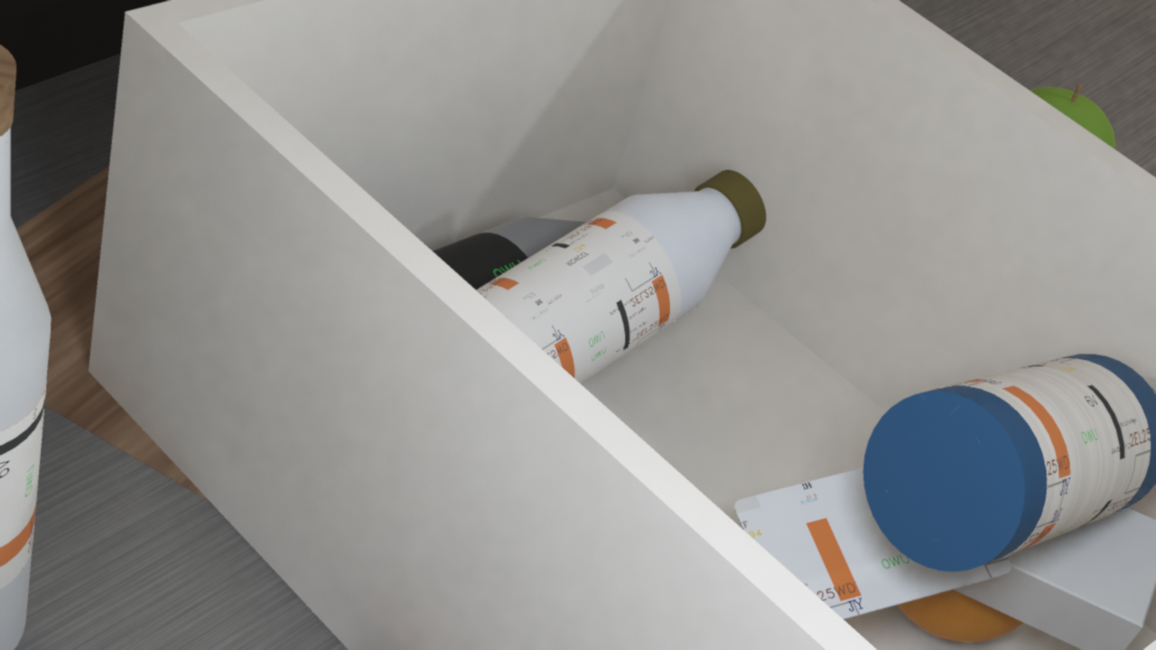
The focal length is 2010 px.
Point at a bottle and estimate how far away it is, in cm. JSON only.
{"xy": [627, 272], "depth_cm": 77.1}
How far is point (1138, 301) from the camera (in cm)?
78.0
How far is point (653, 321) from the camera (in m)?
0.782
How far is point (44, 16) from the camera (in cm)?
126.9
